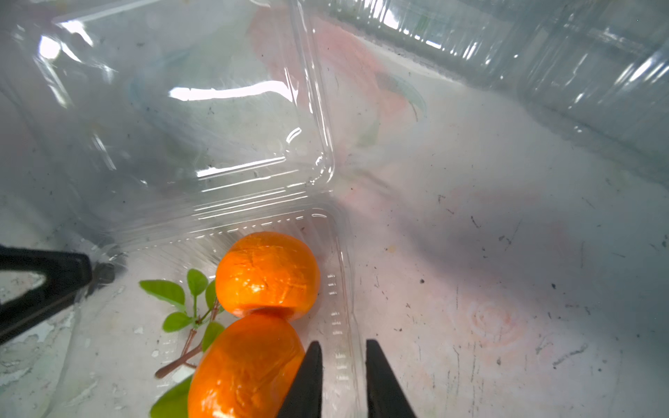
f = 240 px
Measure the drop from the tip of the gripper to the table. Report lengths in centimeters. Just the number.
9.3
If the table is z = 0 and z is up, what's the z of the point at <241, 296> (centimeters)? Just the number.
5.4
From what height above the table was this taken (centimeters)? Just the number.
19.4
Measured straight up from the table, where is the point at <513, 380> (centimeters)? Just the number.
0.0
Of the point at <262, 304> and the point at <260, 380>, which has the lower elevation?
point at <262, 304>
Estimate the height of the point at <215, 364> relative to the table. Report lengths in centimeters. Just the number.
7.3
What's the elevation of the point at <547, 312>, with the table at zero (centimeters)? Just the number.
0.0
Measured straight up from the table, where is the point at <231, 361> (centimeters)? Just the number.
7.4
